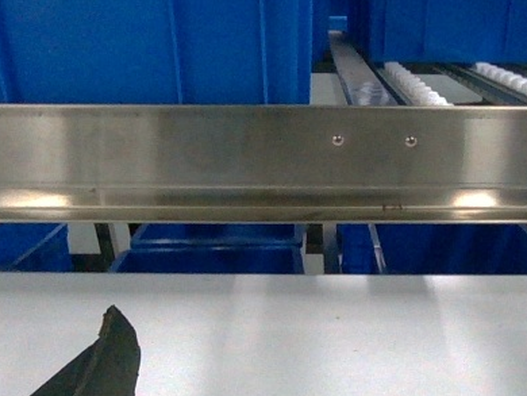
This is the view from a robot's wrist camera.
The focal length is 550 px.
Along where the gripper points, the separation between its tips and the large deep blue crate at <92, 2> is 34.8 centimeters.
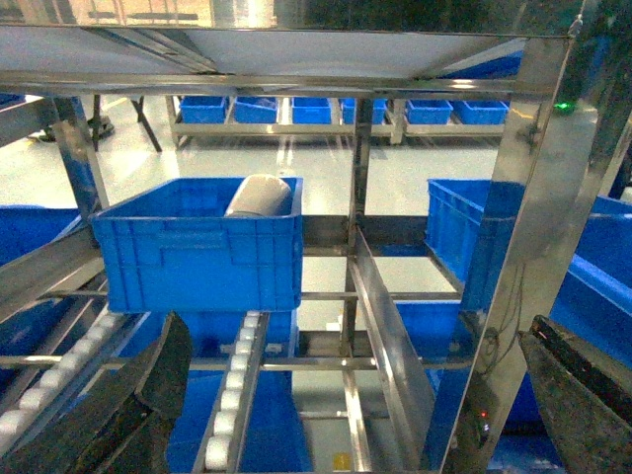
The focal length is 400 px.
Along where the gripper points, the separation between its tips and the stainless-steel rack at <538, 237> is 10.4 centimeters.
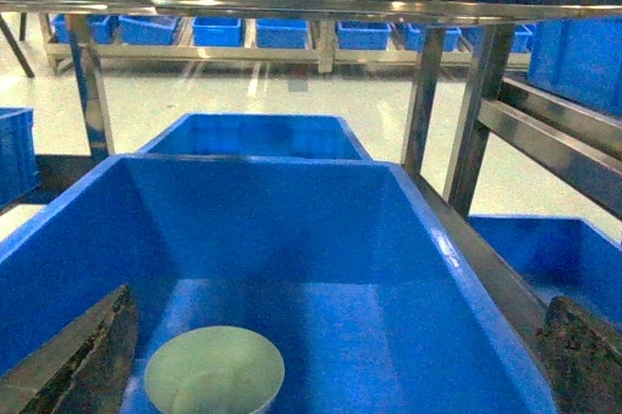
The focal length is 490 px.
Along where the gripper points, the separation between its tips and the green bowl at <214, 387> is 23.1 centimeters.
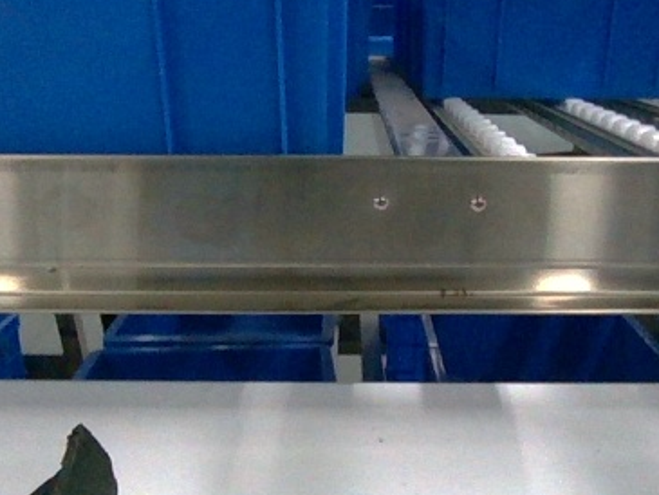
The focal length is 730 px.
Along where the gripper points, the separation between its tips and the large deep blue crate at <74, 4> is 34.7 centimeters.
